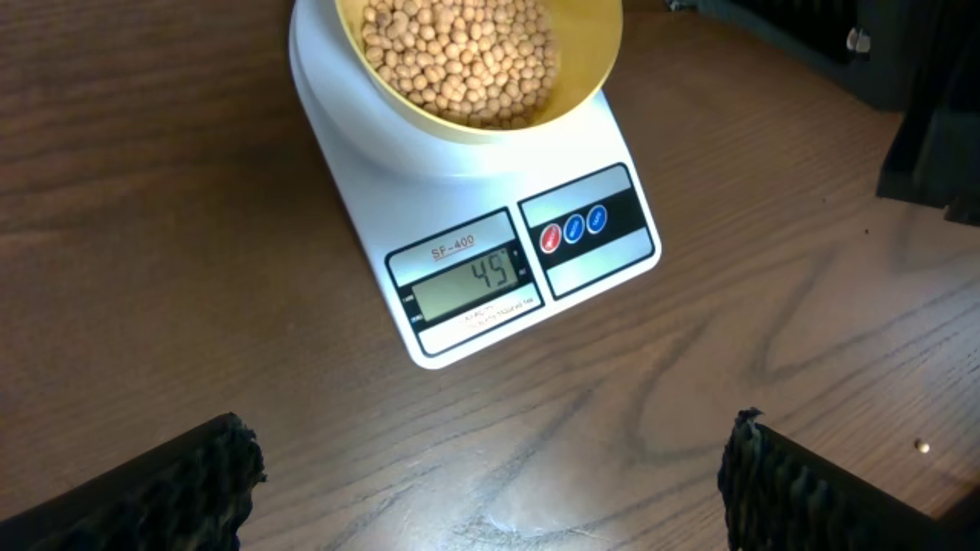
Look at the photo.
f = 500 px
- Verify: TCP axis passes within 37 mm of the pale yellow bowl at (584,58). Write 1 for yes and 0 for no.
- 0
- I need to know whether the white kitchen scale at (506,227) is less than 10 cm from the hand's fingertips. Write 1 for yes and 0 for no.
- 0
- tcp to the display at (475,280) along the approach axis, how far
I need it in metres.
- The display at (475,280) is 0.153 m ahead.
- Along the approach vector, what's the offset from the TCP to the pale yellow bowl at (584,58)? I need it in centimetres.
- 17.8 cm forward.
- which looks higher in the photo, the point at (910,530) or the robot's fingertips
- In the photo, the robot's fingertips appear higher than the point at (910,530).
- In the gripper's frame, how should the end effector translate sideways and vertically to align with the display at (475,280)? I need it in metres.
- Move 0.009 m left and 0.040 m down.
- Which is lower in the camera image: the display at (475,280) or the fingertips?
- The fingertips are lower in the camera image.
